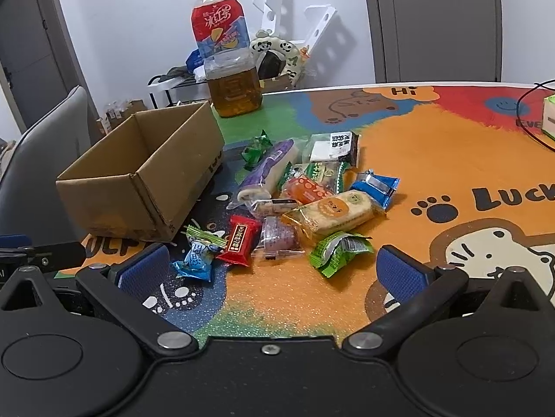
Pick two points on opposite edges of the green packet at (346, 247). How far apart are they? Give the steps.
Physical size ≈ 5.5 cm
Edge pixels: (312, 266), (365, 237)
Apparent size = √((365 - 312)² + (266 - 237)²) = 60 px
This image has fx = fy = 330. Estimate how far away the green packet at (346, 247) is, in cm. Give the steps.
Depth = focal length × physical size / apparent size = 330 × 5.5 / 60 = 30.2 cm
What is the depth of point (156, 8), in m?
2.10
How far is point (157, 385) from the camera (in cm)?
4.4
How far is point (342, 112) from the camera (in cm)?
58.2
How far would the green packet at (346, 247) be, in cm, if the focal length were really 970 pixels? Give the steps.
Depth = focal length × physical size / apparent size = 970 × 5.5 / 60 = 88.9 cm
